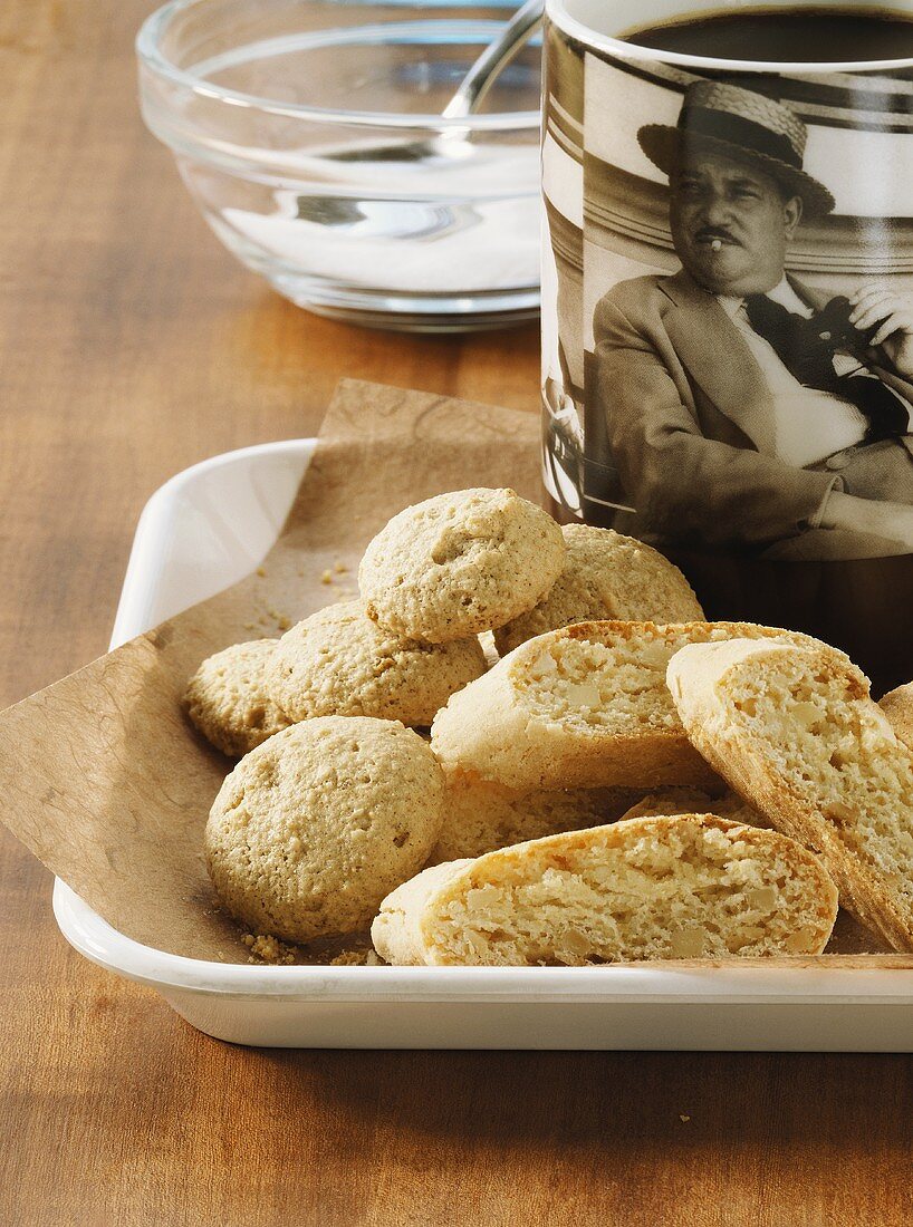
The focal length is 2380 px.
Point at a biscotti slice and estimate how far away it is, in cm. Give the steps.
Location: (617, 898)
Edge pixels: (374, 920), (830, 883)
Size in the image = sqrt((830 - 374)^2 + (920 - 883)^2) = 457 px
True size ≈ 7.8 cm
Depth = focal length * true size / size in the image = 2380 * 7.8 / 457 = 40.6 cm
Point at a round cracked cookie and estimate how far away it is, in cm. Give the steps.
Location: (323, 824)
Edge pixels: (222, 904), (426, 746)
Size in the image = sqrt((426 - 222)^2 + (904 - 746)^2) = 258 px
True size ≈ 4.7 cm
Depth = focal length * true size / size in the image = 2380 * 4.7 / 258 = 43.4 cm
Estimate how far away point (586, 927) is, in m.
0.406
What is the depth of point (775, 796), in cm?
41.5
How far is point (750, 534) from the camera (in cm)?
49.1
